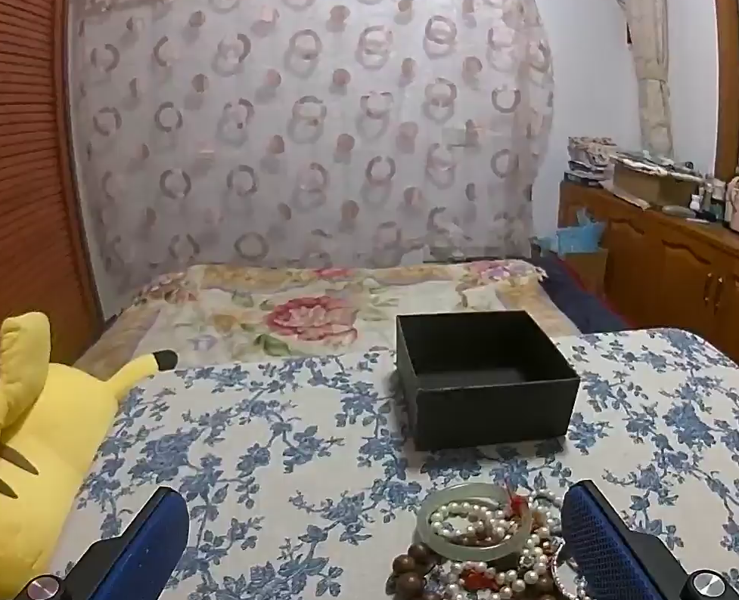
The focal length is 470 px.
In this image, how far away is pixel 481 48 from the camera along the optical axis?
2.00m

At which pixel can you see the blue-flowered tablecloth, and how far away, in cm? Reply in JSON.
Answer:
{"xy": [264, 487], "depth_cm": 30.8}

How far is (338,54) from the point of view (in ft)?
6.39

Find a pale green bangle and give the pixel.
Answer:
[476,521]

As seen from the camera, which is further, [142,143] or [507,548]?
[142,143]

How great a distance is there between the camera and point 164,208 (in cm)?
206.7

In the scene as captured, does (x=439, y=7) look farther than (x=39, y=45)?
Yes

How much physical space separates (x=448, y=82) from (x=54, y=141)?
1711 mm

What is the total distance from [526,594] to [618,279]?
6.460 ft

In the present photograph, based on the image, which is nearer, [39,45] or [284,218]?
[39,45]

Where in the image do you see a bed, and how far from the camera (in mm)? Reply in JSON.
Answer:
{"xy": [332, 305], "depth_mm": 1337}

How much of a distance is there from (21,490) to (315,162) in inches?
75.73

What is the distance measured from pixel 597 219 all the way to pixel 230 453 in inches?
83.23

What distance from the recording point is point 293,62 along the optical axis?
6.337 feet

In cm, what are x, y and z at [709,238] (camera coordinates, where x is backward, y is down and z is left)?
(-132.4, -26.0, -119.9)

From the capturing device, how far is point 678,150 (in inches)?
72.71

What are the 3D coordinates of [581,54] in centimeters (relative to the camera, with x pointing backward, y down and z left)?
(-204.7, -134.7, -110.1)

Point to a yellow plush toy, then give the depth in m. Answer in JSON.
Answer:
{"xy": [7, 479], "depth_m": 0.399}

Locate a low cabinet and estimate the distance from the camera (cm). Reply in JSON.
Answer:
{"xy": [718, 267], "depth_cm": 129.0}

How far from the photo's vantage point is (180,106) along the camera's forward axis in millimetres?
1911

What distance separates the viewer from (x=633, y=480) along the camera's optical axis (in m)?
0.29

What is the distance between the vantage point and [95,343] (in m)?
1.06
